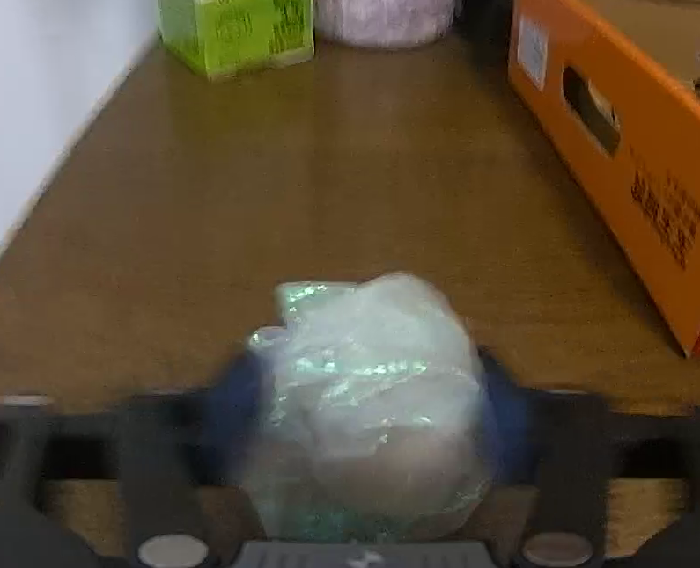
Q: What's the camera's distance to the spot at pixel column 0, row 296 (millimetres)? Answer in JSON.
A: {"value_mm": 211}
Q: What's the range from the camera to the spot at pixel column 313, row 222 (millimetres)? Answer in JSON.
A: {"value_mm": 251}
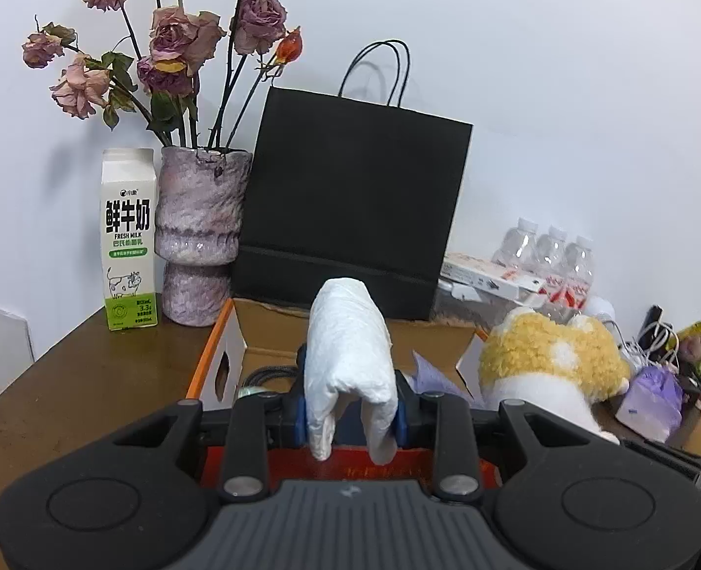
Q: What's the camera's distance to the spot at pixel column 45, row 239 (millimetres)? Answer in JSON.
A: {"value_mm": 542}
Q: What's the range from the camera to the spot at pixel column 164, row 361 (millimetres)? Answer in JSON.
A: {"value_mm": 390}
